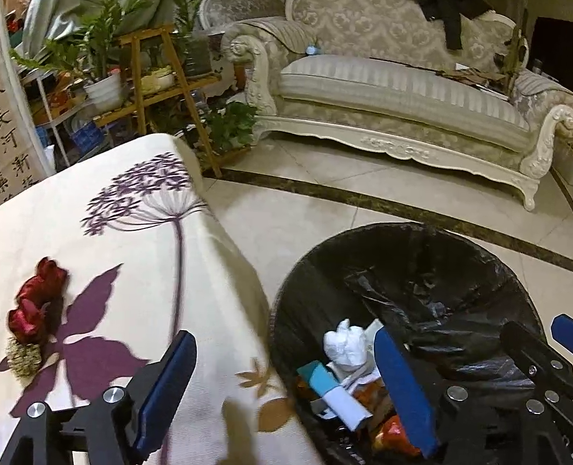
**Question:** Let me check the distance from point 56,395 to point 471,278.
[1] 10.2 inches
[2] 24.7 inches
[3] 15.9 inches
**Answer:** 3

**Question:** Is point 471,278 at less than 5 inches from the camera?
[1] No
[2] Yes
**Answer:** 1

**Question:** What is the depth value of point 347,341?
[1] 16.7 inches
[2] 47.7 inches
[3] 9.9 inches
[4] 28.2 inches
**Answer:** 3

**Question:** Which has the larger distance to the camera, point 288,64 or point 56,395?
[1] point 56,395
[2] point 288,64
**Answer:** 2

**Question:** How much is the distance from point 85,95 to point 388,129?
[1] 15.5 inches
[2] 23.8 inches
[3] 36.7 inches
[4] 56.5 inches
**Answer:** 4

**Question:** Give the depth of point 375,214 relative to the camera.
[1] 68.1 inches
[2] 46.9 inches
**Answer:** 2

**Question:** Depth of point 388,129 from the viewer?
[1] 104.4 inches
[2] 52.2 inches
**Answer:** 2

**Question:** Estimate the camera's range to point 85,95.
[1] 82.9 inches
[2] 39.7 inches
**Answer:** 2

